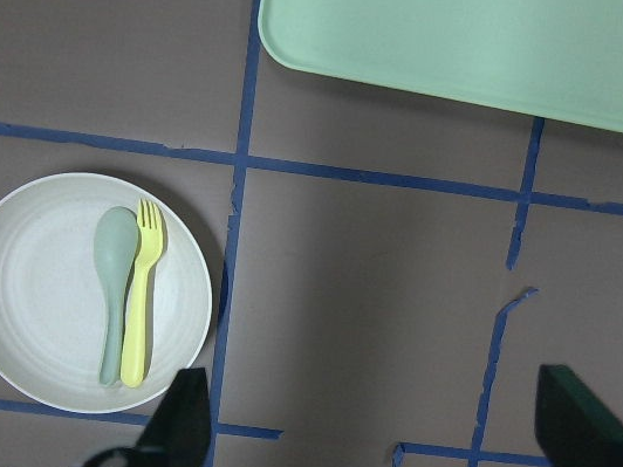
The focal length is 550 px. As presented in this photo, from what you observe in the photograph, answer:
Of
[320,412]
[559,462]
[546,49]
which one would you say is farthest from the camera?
[320,412]

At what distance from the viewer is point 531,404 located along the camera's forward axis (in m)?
0.479

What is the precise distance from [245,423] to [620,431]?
41.7cm

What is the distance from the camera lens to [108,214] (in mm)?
455

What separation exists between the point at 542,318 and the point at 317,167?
0.770ft

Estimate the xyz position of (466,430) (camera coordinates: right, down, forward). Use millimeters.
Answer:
(139, 177, 483)

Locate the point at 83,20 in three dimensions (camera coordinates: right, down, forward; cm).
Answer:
(-17.7, -16.6, 43.8)

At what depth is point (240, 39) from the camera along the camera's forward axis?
1.437 ft

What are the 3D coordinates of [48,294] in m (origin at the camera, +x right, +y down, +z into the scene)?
(-0.222, 0.052, 0.471)

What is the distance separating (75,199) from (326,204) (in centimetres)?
20.3

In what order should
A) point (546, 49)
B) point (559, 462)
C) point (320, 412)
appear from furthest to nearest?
point (320, 412) → point (546, 49) → point (559, 462)

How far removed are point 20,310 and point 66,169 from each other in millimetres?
127

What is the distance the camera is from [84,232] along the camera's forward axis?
1.518ft

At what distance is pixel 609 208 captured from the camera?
45.4 cm

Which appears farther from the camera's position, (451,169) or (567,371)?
(451,169)

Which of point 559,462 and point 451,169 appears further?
point 451,169

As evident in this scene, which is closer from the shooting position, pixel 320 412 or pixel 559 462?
pixel 559 462

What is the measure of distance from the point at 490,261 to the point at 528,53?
0.562 ft

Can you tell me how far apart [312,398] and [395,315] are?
0.343ft

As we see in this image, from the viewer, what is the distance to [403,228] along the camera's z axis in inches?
18.04

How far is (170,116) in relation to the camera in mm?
448

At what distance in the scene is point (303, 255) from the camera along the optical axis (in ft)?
1.520

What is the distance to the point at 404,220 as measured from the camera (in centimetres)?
45.7
